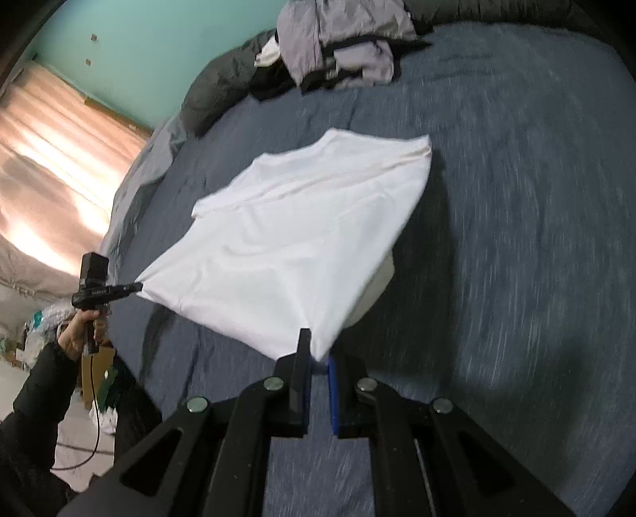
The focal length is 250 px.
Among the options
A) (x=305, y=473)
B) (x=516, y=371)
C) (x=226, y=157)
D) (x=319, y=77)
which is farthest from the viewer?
(x=226, y=157)

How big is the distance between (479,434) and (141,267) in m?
0.885

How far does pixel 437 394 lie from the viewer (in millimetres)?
157

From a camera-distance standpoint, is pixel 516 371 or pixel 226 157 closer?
pixel 516 371

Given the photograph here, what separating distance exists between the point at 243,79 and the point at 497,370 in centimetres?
103.1

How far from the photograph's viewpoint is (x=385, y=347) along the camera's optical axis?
0.200 m

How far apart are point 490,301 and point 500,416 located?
0.315 feet

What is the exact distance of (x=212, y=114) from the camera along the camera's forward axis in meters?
0.832

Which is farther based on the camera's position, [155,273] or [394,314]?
[155,273]

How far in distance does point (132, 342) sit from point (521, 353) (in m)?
0.845

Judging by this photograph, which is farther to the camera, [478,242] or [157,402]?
[157,402]

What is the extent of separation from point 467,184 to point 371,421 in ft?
0.806

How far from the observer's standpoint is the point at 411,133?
0.933 feet

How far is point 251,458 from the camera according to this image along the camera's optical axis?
43mm

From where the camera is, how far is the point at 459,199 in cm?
21.6

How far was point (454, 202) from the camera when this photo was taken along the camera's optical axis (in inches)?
8.58

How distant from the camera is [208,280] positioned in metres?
0.300

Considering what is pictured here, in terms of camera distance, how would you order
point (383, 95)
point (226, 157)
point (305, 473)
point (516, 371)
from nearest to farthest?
point (516, 371)
point (305, 473)
point (383, 95)
point (226, 157)

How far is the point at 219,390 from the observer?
0.936 ft

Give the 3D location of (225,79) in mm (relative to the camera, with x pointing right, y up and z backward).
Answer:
(-350, 692, -706)

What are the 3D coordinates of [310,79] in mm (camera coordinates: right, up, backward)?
(-18, 437, -479)

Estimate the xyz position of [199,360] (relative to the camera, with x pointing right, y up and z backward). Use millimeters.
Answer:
(-193, -163, -338)

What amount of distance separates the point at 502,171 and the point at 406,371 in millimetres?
226
